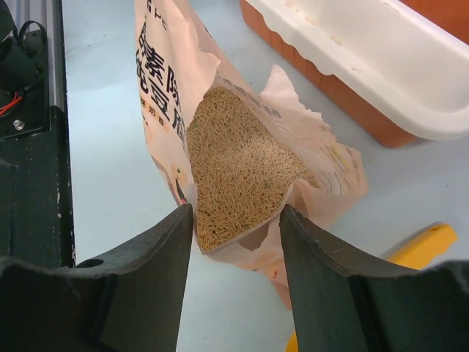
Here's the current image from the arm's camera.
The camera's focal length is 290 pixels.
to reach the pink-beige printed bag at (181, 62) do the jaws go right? No.
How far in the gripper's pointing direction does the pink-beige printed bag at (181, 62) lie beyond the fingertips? 3.9 cm.
